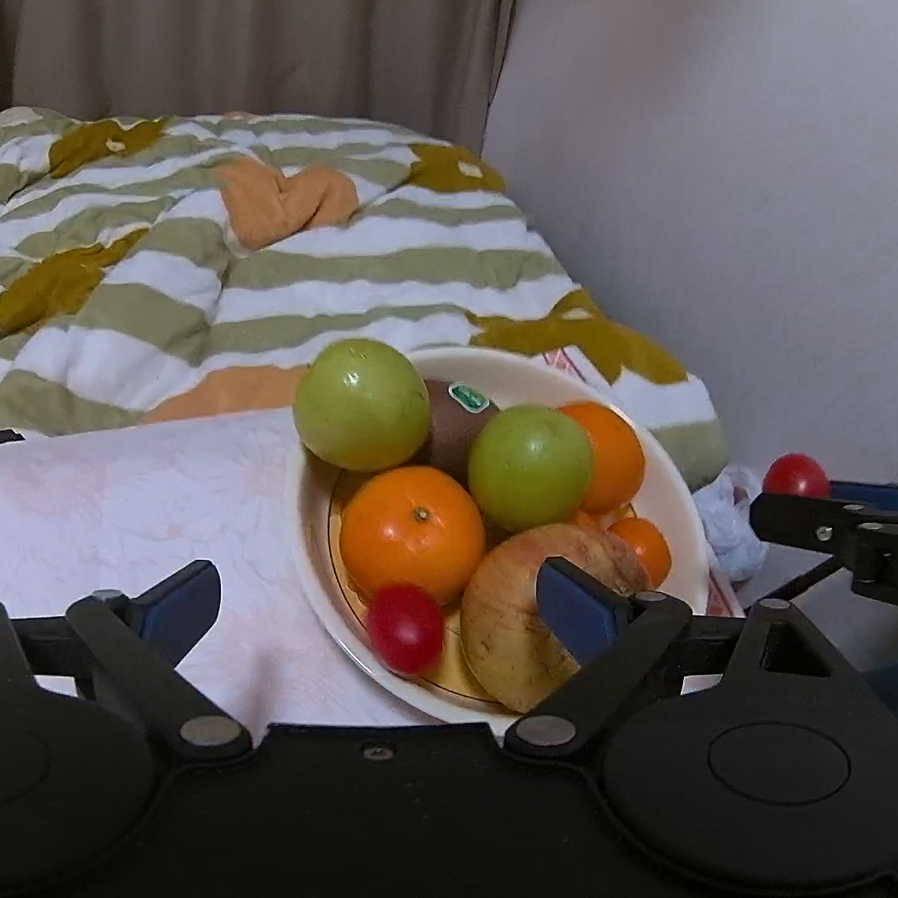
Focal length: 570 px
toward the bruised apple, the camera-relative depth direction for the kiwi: closer
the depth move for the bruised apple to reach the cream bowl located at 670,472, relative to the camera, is farther
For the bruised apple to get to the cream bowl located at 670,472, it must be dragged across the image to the right.
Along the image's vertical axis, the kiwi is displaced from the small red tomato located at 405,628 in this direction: up.
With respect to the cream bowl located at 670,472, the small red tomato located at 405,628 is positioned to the left in the frame.
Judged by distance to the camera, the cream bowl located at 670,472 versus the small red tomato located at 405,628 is farther.
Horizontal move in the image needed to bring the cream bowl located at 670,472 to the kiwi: left.
